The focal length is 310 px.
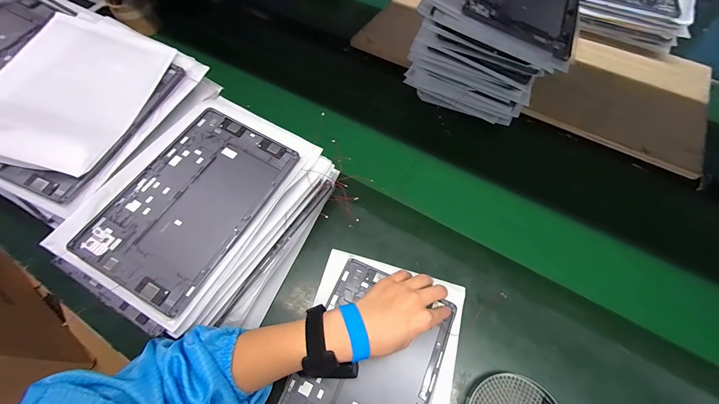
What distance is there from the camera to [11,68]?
43.5 cm

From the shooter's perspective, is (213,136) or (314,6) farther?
(314,6)

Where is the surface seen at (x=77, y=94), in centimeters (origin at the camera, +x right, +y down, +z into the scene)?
(-48.2, -18.4, 52.7)

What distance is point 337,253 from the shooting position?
0.465 m

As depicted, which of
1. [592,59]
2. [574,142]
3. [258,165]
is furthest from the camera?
[592,59]

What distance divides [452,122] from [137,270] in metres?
0.589

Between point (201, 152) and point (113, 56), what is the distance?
0.341 m

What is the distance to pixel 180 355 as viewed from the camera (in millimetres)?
308

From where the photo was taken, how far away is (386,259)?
46.4cm

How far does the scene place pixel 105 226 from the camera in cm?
38.1

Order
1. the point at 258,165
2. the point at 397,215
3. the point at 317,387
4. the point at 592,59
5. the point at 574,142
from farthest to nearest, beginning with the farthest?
1. the point at 592,59
2. the point at 574,142
3. the point at 397,215
4. the point at 258,165
5. the point at 317,387

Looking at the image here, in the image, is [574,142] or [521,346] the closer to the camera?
[521,346]

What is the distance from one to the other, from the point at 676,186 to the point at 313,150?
2.065 feet

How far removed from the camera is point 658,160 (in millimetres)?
549

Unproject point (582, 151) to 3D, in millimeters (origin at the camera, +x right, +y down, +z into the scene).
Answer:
(422, -95, 584)

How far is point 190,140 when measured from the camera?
0.443 metres

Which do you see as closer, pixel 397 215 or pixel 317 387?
pixel 317 387

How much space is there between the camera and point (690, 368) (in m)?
0.404

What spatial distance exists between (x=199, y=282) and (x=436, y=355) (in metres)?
0.309

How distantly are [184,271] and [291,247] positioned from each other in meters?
0.138

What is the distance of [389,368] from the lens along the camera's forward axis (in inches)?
15.66

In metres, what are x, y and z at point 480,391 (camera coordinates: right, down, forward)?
(0.148, 0.233, 0.379)

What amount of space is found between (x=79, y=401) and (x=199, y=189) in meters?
0.244
